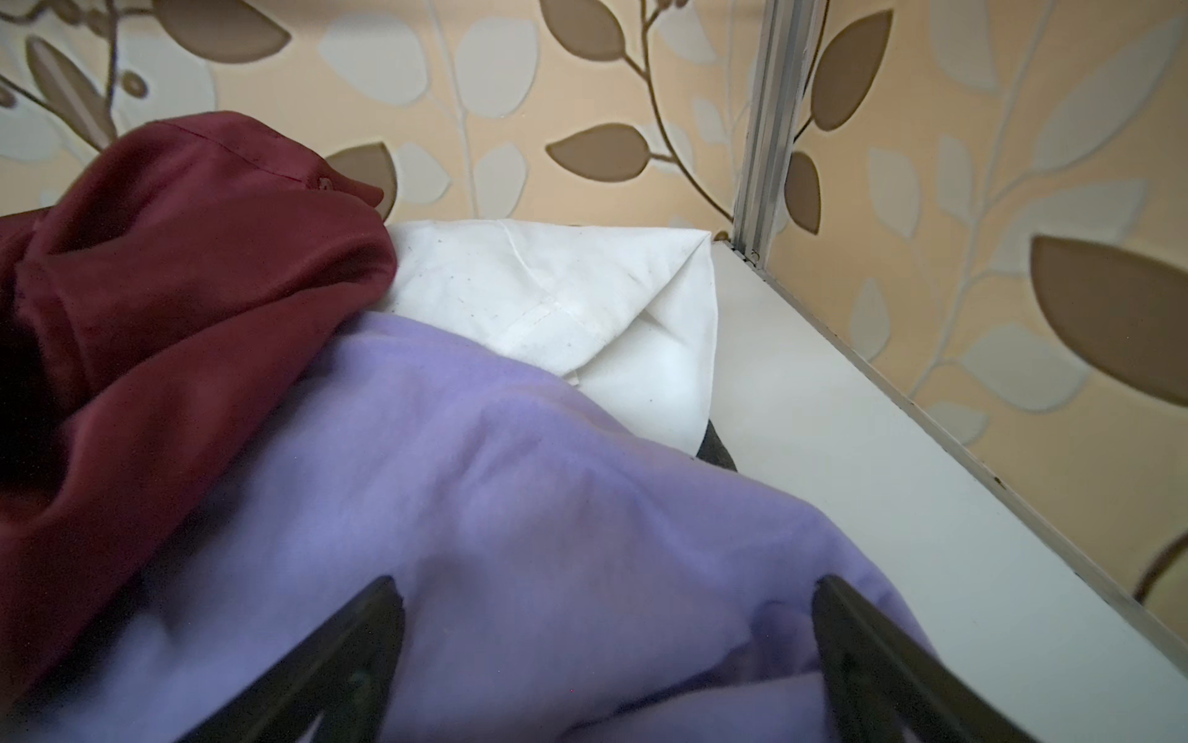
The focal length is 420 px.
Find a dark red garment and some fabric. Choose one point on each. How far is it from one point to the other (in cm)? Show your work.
Dark red garment: pixel (192, 272), depth ≈ 14.0 cm
Fabric: pixel (591, 303), depth ≈ 17.5 cm
Gap in the image plane ≈ 13.4 cm
Depth gap = 17.5 - 14.0 = 3.5 cm
Total distance = √(gap in the image plane² + depth gap²) = √(13.4² + 3.5²) = 13.8 cm
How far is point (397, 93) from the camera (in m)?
0.366
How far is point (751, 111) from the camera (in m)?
0.436
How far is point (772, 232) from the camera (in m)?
0.485
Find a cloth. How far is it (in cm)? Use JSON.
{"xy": [513, 517], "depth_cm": 11.5}
